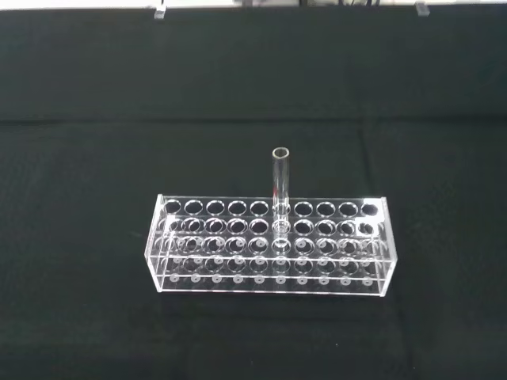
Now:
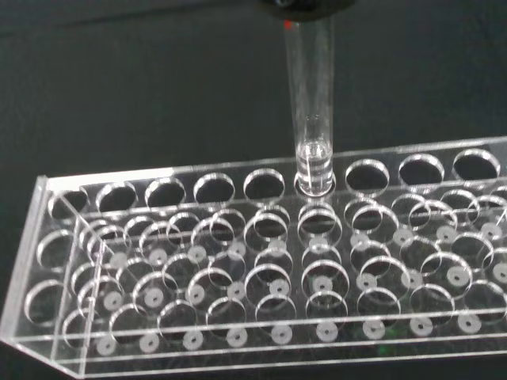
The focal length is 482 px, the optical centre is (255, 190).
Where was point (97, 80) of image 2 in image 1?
[156, 149]
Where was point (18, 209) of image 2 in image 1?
[110, 214]
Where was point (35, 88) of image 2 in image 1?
[120, 149]
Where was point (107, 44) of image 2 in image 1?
[163, 130]
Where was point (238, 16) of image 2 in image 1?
[240, 124]
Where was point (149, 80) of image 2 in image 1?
[186, 153]
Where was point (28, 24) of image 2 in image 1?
[116, 110]
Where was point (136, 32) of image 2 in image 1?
[181, 125]
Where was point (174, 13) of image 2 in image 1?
[204, 116]
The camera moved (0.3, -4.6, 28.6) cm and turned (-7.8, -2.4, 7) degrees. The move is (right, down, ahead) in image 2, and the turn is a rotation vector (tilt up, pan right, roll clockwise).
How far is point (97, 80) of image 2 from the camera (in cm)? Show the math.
Same point in image 1: (156, 149)
Lens distortion: small
Corrected for the turn = (156, 149) rotated by (7.8, 2.4, -7) degrees = (167, 94)
Parallax in x = 167 - 97 = 70 px
Pixels from centre = 167 - 255 = -88 px
Depth = (focal length * move right - pixels from centre * move ahead) / parallax = (482 * 0.3 - (-88) * 28.6) / 70 = (144.6 - (-2516.8)) / 70 = 2661.4 / 70 = 38.0 cm
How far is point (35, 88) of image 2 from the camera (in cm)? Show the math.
Same point in image 1: (120, 149)
Lens distortion: small
Corrected for the turn = (120, 149) rotated by (7.8, 2.4, -7) degrees = (131, 99)
Parallax in x = 131 - 35 = 96 px
Pixels from centre = 131 - 255 = -124 px
Depth = (focal length * move right - pixels from centre * move ahead) / parallax = (482 * 0.3 - (-124) * 28.6) / 96 = (144.6 - (-3546.4)) / 96 = 3691 / 96 = 38.4 cm
